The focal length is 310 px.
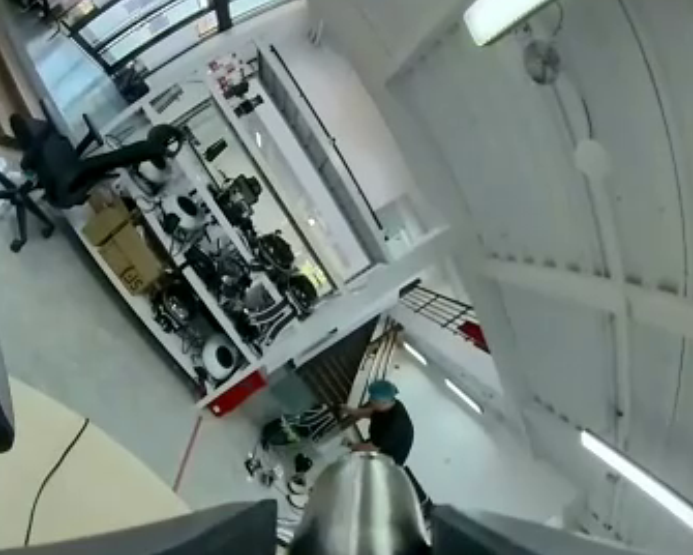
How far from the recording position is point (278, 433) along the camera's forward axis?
2.813m

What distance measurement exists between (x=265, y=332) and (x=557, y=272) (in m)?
2.273

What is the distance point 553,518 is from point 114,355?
524.0 cm

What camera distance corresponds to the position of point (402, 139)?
9.204 ft

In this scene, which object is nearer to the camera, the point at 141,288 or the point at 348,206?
the point at 141,288

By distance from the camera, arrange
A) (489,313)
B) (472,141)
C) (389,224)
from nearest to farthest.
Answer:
(472,141)
(489,313)
(389,224)

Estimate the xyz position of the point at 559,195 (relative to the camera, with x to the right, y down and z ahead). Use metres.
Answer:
(1.414, -0.611, 1.882)

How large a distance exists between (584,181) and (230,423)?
126.75 inches

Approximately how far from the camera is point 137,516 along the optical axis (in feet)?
1.251

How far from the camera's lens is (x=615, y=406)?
6.824 ft

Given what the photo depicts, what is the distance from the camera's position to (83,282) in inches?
70.05

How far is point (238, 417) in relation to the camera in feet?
8.760

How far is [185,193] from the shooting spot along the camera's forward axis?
2.237 m

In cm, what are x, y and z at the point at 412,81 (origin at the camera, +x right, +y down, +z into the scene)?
(54.8, -171.9, 257.3)

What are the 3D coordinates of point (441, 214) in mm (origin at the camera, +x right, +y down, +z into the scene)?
(905, -627, 2970)

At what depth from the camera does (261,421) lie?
3.051 meters

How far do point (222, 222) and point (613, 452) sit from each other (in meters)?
3.378

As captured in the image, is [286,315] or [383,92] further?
[383,92]

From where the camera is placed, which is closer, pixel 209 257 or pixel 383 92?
pixel 209 257

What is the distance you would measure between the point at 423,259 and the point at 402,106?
4.655ft

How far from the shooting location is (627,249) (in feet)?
5.041

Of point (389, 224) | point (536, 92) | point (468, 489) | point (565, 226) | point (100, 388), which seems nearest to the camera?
point (100, 388)

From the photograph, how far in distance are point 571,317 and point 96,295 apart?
3670 mm
